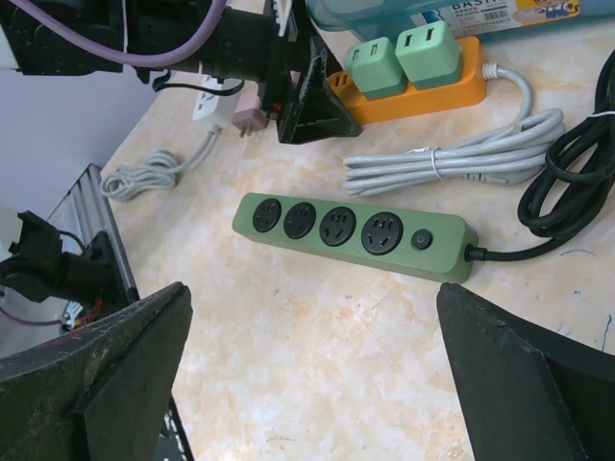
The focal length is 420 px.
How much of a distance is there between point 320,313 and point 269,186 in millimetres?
171

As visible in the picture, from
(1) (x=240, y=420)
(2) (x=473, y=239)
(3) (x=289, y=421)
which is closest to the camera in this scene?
(2) (x=473, y=239)

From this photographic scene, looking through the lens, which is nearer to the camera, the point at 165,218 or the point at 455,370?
the point at 455,370

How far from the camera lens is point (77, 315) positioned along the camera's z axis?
59.7cm

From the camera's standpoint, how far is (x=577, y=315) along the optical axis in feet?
0.829

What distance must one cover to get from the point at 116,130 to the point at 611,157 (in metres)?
0.798

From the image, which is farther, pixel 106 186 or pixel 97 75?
pixel 97 75

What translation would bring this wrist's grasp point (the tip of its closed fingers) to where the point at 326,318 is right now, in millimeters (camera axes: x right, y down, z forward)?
(13, 56, 217)

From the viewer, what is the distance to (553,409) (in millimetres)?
74

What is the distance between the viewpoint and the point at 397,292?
334mm

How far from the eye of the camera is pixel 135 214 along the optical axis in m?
0.638

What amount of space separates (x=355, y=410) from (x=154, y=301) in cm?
24.5

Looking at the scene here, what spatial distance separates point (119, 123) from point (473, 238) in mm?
722

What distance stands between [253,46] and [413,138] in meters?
0.162

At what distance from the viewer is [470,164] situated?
0.299m

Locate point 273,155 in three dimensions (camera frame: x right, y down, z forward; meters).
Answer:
(-0.039, -0.089, 0.495)

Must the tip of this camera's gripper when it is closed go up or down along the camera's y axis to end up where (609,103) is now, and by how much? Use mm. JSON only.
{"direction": "up", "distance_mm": 106}

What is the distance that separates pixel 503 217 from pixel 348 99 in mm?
187

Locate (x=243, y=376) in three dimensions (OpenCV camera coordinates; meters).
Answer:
(-0.060, 0.140, 0.398)

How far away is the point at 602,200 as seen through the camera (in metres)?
0.242

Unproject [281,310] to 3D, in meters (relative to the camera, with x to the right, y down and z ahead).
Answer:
(-0.025, 0.077, 0.399)

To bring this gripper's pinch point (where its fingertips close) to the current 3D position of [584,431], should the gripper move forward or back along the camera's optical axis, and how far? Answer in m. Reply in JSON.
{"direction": "back", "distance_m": 0.084}

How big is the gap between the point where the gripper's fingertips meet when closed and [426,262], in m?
0.169

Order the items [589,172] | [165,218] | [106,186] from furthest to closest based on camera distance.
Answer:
1. [106,186]
2. [165,218]
3. [589,172]

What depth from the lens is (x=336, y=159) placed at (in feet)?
1.407

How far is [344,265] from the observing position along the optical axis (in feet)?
1.228

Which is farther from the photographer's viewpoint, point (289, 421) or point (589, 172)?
point (289, 421)
